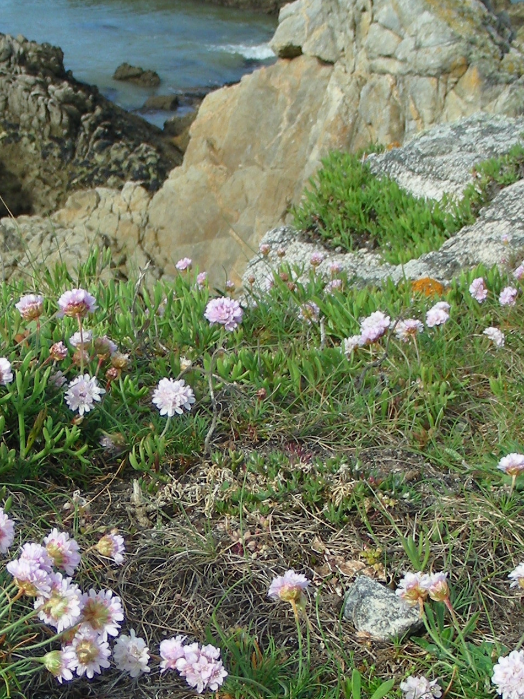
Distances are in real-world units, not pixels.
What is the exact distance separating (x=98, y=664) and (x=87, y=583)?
468 millimetres

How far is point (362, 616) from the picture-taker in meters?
2.78

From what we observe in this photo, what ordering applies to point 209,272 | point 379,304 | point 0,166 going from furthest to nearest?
point 0,166 > point 209,272 > point 379,304

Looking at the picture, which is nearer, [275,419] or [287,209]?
[275,419]

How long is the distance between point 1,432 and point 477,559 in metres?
1.42

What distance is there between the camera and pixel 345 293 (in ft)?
16.6

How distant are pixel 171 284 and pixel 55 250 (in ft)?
16.6

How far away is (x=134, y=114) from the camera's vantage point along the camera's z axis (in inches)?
670

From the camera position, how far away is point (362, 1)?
10.4 m

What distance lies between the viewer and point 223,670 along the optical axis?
7.94 feet

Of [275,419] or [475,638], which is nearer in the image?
[475,638]

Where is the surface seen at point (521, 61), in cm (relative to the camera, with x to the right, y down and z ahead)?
(220, -243, 980)

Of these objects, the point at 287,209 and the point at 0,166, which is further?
the point at 0,166

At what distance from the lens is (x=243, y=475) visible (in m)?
3.27

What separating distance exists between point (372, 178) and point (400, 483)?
17.1 feet

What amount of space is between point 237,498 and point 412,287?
7.79 ft

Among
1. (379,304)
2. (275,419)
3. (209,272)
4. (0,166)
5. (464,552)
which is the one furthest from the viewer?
(0,166)

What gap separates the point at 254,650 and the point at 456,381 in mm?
1634

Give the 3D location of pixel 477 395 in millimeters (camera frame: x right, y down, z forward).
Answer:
(768, 174, 3895)

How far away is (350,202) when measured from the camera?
787 centimetres

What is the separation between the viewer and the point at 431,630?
8.73ft

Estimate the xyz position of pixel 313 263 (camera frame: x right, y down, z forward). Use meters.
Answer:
(0.24, -0.41, 5.27)

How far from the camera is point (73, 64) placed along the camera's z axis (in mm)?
21847
